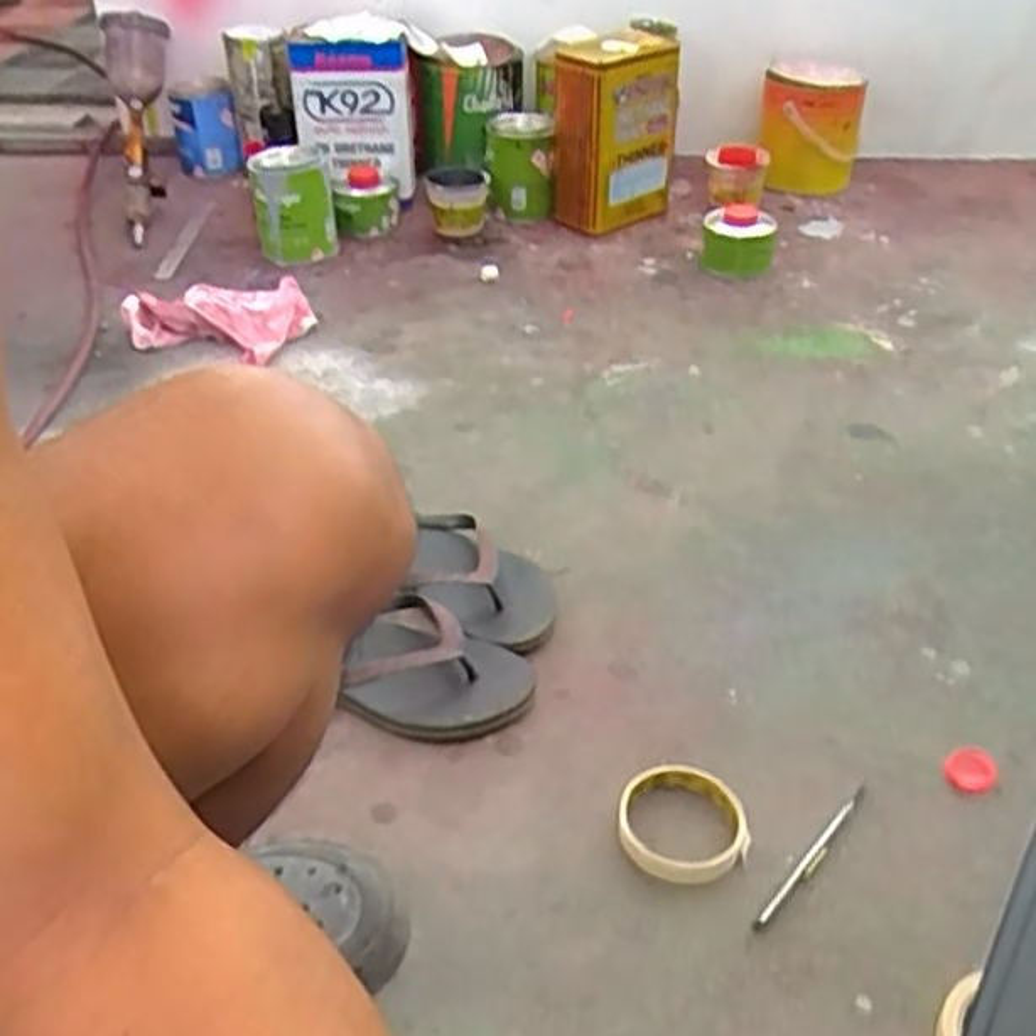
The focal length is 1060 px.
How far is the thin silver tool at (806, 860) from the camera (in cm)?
71.2
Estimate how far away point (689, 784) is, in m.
0.716
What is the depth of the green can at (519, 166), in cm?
157.5
